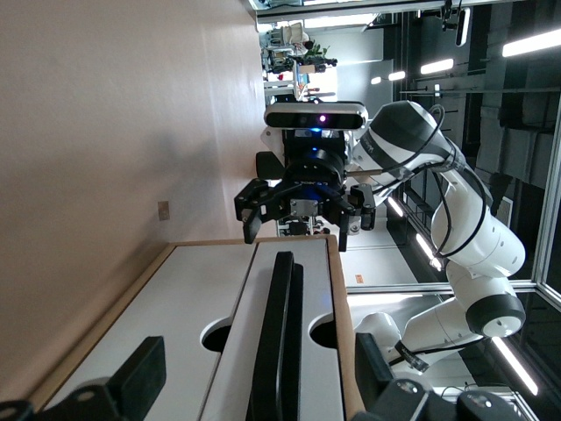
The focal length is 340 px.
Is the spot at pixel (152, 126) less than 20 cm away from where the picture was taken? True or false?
false

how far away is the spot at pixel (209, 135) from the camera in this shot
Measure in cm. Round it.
64 cm

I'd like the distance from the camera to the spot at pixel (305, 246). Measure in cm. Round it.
39 cm

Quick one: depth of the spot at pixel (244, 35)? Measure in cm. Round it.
106 cm

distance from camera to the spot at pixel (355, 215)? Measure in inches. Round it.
15 in

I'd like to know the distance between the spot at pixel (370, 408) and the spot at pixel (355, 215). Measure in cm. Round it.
28 cm

